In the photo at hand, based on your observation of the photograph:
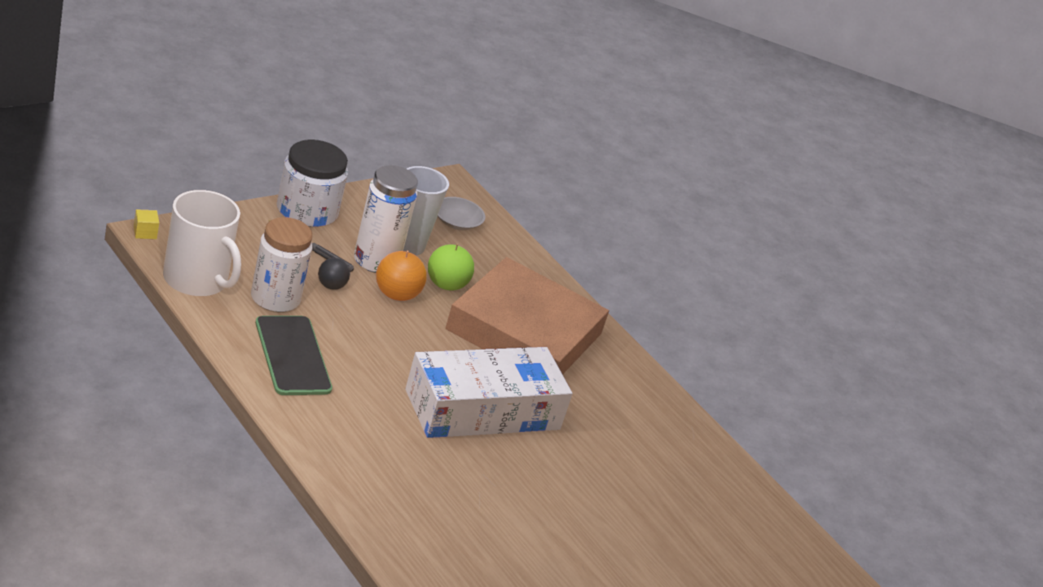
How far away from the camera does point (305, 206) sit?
2.333 metres

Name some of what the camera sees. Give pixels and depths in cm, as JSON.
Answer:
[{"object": "jar", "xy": [282, 264], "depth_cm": 213.9}, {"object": "mug", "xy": [202, 244], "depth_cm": 212.9}]

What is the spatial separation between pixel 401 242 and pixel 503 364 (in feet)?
0.897

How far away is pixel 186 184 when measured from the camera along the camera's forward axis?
3.595 m

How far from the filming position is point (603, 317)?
7.511 ft

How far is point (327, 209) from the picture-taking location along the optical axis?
92.33 inches

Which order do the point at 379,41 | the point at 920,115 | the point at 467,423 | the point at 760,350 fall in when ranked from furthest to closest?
the point at 920,115 > the point at 379,41 > the point at 760,350 > the point at 467,423

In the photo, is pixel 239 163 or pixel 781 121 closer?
pixel 239 163

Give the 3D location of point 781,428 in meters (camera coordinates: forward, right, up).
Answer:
(3.424, 0.526, -0.273)

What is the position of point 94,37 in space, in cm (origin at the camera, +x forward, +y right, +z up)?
(398.5, -100.3, 60.3)

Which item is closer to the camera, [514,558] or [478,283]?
[514,558]

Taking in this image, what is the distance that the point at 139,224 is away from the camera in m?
2.228

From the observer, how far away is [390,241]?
2277 millimetres

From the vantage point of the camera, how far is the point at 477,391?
2061 mm

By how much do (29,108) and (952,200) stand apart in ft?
7.552

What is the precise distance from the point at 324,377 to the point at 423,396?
0.127 meters

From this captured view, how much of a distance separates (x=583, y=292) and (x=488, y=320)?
22.7cm

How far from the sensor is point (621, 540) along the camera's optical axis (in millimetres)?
2005
